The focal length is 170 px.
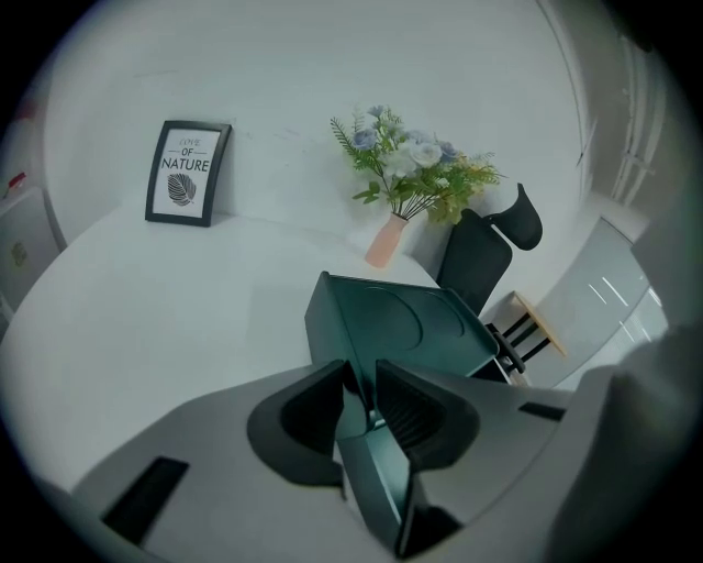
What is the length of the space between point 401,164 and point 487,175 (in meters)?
0.159

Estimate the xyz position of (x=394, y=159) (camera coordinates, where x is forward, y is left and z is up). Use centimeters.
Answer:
(22.3, -6.5, 19.0)

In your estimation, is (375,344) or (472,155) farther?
(472,155)

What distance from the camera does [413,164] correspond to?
8.17 inches

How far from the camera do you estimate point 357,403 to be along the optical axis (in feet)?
0.338

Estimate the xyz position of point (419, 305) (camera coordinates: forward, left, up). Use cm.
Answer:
(20.8, -8.6, -3.2)

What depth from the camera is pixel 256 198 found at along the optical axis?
0.319 m

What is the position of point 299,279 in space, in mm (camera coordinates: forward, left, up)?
(260, 87, 1)

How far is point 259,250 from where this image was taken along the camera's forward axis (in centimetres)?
27.4

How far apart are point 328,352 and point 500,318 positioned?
111.36 inches

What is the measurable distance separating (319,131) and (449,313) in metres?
0.417

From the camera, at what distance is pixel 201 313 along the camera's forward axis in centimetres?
15.0

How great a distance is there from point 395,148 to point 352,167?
5.79 inches

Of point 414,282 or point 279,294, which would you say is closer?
point 279,294

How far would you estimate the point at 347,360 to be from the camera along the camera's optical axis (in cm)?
11.6

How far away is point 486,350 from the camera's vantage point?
0.194 m

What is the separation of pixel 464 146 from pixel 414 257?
403 mm

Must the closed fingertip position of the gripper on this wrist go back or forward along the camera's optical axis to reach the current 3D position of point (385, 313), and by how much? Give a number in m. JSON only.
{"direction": "forward", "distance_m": 0.057}

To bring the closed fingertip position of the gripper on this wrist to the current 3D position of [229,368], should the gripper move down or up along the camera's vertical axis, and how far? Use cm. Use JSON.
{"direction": "down", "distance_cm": 3.1}

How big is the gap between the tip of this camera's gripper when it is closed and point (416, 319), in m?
0.099

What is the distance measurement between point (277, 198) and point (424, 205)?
0.324m

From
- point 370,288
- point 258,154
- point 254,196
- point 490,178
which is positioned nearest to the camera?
point 370,288

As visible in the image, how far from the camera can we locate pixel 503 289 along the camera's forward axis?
1.302 metres

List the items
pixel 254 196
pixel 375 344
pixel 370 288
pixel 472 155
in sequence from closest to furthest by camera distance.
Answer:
pixel 375 344 → pixel 370 288 → pixel 254 196 → pixel 472 155

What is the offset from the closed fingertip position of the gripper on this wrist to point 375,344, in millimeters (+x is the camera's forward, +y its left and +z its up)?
(22, -10, 0)

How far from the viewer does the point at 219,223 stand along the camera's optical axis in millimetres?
281

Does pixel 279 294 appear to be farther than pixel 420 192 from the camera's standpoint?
No
